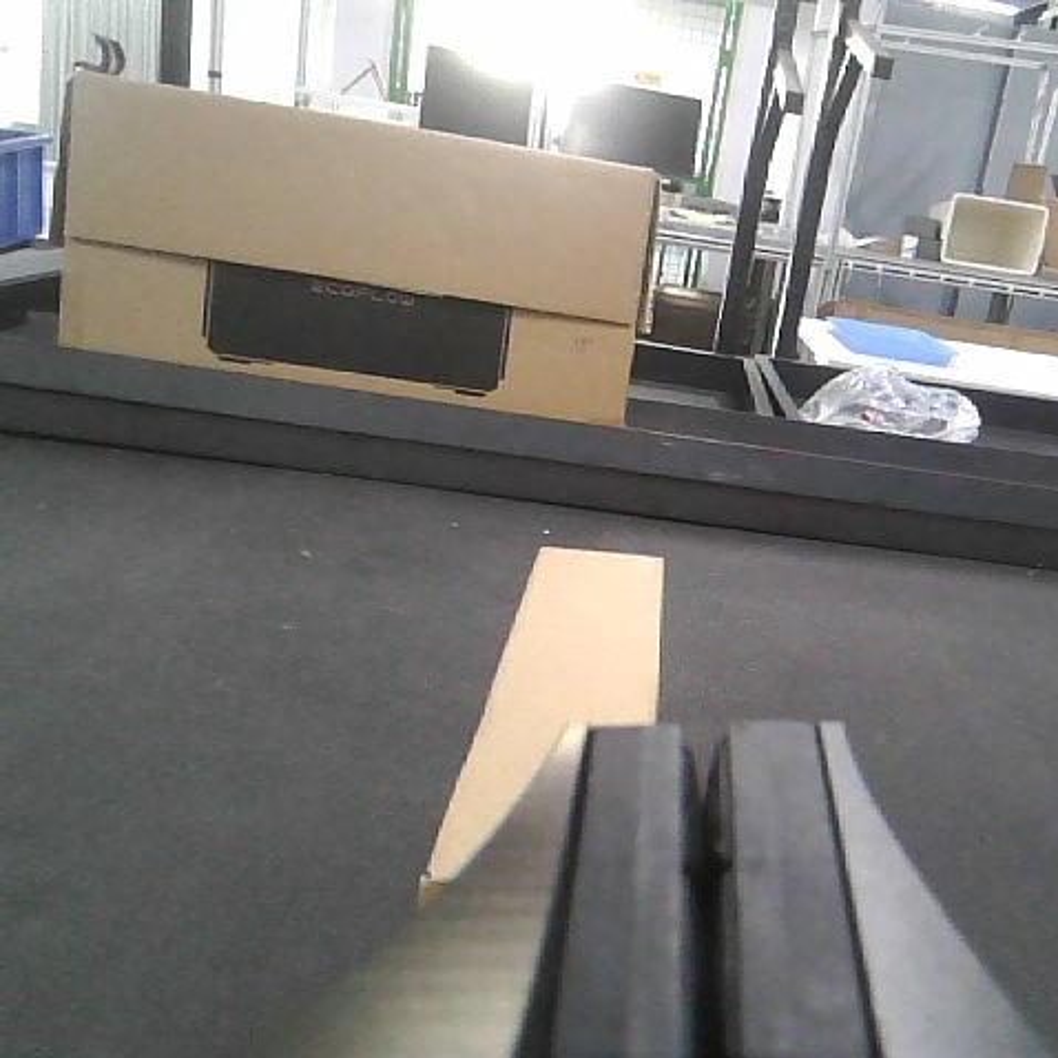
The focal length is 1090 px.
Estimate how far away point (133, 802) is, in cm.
49.8
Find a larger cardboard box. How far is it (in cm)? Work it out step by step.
Position in the image: (253, 237)
Edge pixels: (68, 208), (642, 296)
Apparent size = √((642 - 68)² + (296 - 208)²) = 581 px
True size ≈ 47.4 cm
Depth = focal length · true size / apparent size = 1090 · 47.4 / 581 = 88.9 cm
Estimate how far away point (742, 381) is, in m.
1.85
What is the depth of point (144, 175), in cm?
89.5
